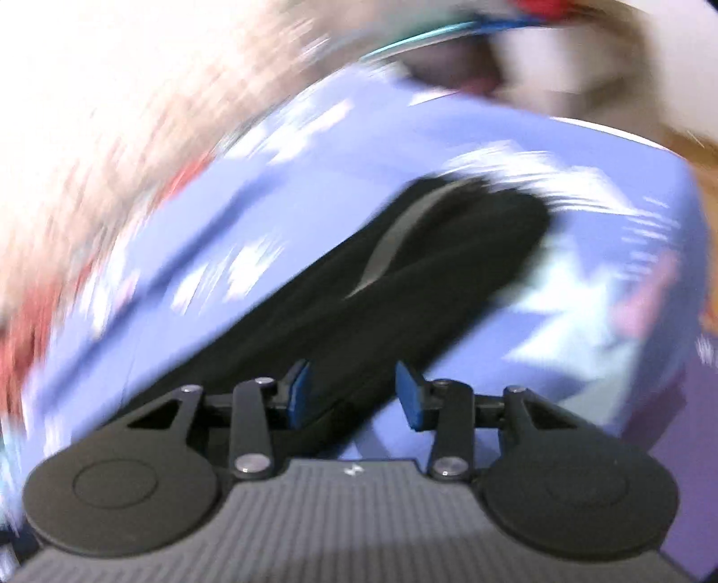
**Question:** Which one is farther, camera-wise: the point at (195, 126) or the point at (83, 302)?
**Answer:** the point at (195, 126)

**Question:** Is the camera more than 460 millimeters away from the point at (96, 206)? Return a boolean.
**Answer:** true

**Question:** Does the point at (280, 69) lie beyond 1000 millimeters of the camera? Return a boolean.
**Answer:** true

